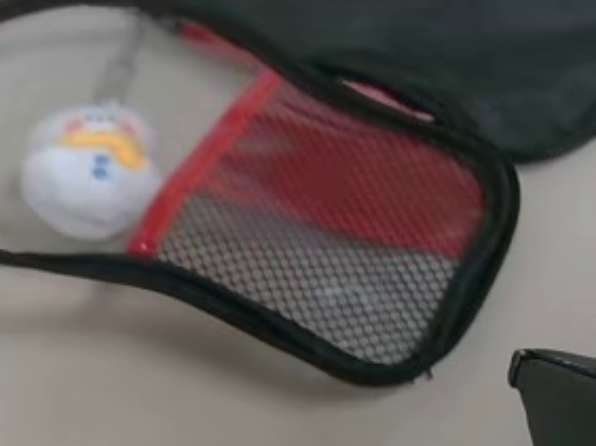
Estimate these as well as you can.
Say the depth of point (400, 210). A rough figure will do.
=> Approximately 30 centimetres.
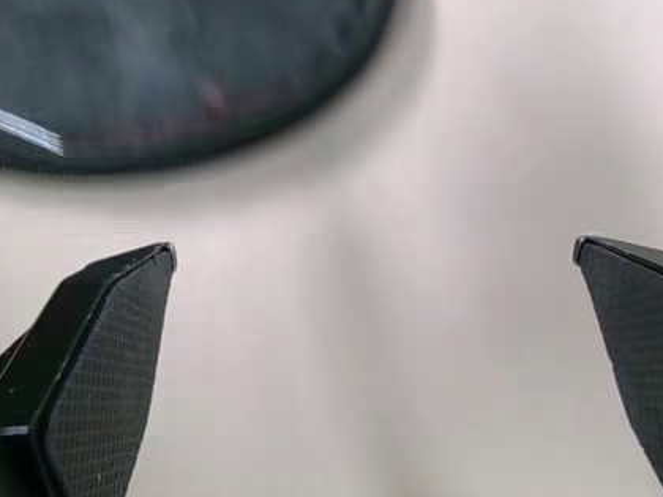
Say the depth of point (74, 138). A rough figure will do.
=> Approximately 19 centimetres.
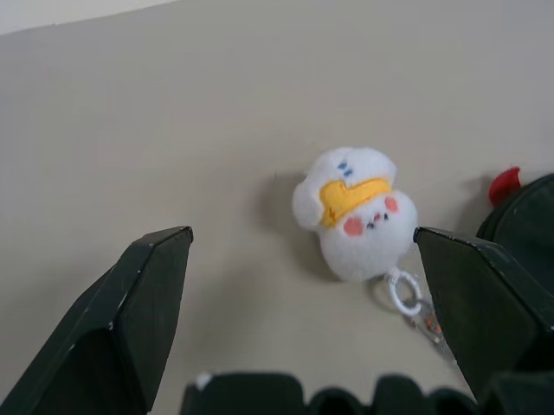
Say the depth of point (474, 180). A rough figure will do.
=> Approximately 21 centimetres.
